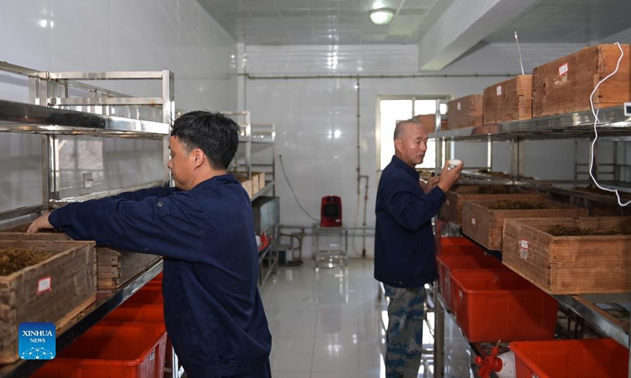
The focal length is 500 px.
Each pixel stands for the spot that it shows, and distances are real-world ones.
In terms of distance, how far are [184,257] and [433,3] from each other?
4754mm

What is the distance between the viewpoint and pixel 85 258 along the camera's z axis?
1506 millimetres

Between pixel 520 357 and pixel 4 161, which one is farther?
pixel 4 161

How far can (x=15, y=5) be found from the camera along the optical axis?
249 centimetres

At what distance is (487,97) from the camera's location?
10.2 feet

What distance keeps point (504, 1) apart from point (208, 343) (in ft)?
11.7

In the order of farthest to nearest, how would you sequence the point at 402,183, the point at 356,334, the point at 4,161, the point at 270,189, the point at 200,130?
the point at 270,189 > the point at 356,334 > the point at 402,183 > the point at 4,161 > the point at 200,130

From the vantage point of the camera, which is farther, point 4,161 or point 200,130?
point 4,161

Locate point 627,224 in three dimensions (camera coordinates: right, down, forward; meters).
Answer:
(1.39, 0.16, 2.25)

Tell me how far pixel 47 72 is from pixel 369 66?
5897mm

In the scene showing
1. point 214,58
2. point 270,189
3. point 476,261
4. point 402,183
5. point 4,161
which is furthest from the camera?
point 270,189

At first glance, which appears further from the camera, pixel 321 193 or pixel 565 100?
pixel 321 193

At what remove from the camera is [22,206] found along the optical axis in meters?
2.59

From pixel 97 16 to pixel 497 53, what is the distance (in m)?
6.12

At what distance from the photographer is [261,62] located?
7852 millimetres

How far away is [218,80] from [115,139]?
3.14 meters

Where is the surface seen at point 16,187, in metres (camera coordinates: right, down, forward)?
(-1.51, -0.01, 2.56)

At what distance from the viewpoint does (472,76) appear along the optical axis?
25.3ft

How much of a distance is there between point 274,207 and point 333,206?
1023mm

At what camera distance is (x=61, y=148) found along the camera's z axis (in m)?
2.97

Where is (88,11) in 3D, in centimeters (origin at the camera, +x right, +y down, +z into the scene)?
(-144, -113, 320)

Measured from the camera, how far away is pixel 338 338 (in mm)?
4535

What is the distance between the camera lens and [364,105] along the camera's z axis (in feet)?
25.8
